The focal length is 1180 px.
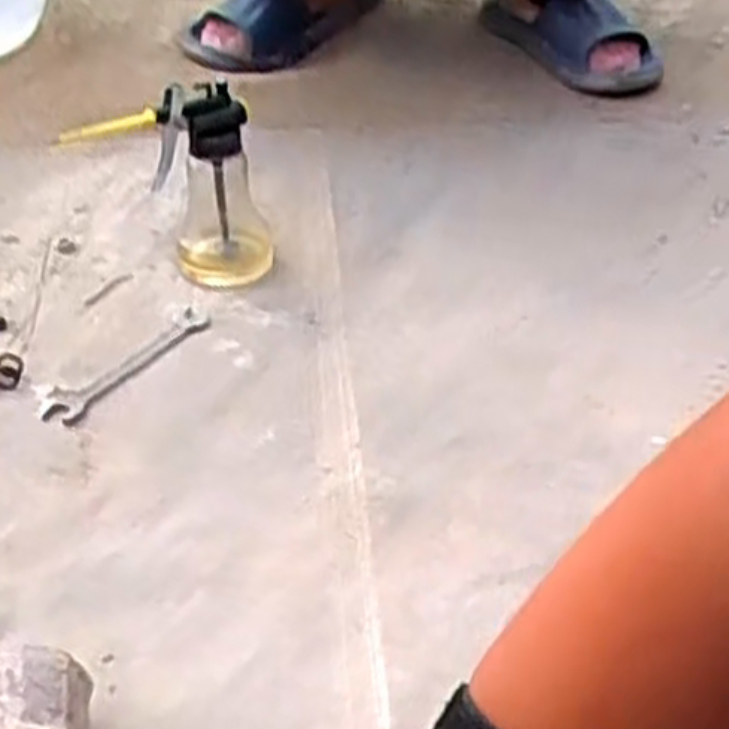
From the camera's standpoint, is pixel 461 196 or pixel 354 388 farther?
pixel 461 196

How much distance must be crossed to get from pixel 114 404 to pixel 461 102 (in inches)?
22.03

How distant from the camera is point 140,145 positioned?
1.174 meters

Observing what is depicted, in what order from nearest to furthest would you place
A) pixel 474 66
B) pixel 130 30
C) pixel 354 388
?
1. pixel 354 388
2. pixel 474 66
3. pixel 130 30

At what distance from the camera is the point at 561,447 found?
80.2 cm

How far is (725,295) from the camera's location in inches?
36.79

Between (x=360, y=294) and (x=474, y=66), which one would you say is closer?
(x=360, y=294)

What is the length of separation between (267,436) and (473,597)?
216mm

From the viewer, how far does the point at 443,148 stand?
112.5 centimetres

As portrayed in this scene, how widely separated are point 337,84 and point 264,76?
8.6 centimetres

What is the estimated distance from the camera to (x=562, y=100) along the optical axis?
4.023ft

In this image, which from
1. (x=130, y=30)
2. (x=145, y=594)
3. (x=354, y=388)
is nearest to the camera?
(x=145, y=594)

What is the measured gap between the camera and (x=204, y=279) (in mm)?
985

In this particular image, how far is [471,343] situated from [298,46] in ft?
1.977

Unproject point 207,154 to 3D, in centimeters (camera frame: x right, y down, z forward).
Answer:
(-12.1, -16.3, 94.8)

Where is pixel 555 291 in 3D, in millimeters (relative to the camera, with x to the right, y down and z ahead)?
(157, -59, 965)

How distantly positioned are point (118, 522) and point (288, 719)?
0.198 meters

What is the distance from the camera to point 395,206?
1048 millimetres

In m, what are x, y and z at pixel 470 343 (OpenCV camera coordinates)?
(0.084, -0.016, 0.924)

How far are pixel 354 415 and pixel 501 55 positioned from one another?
58.3 centimetres

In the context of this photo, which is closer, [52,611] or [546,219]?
[52,611]

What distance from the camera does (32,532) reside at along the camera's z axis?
759 millimetres

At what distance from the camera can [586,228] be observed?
1.035m
